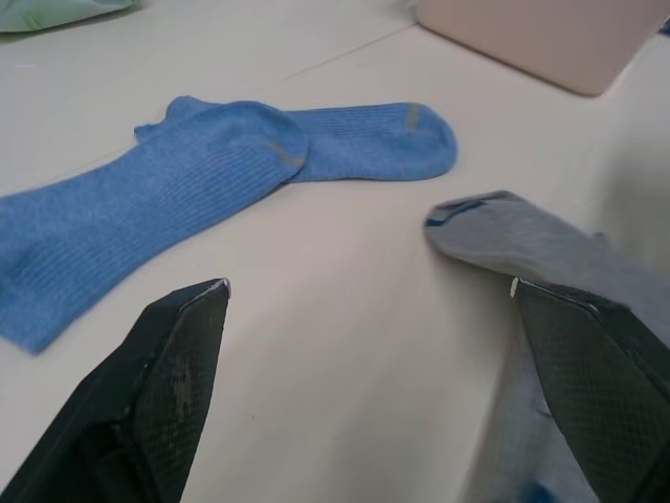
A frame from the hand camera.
Say which is more distant from the camera: point (432, 365) or point (278, 70). point (278, 70)
Say which is more distant from the camera: point (172, 100) or point (315, 419). point (172, 100)
Say which is more distant from the camera: point (371, 119) or point (388, 399). point (371, 119)
How far away from the viewer does point (25, 197) sit in mm? 211 mm
how far is it point (388, 399) to point (371, 119)
In mm, please. 203 mm
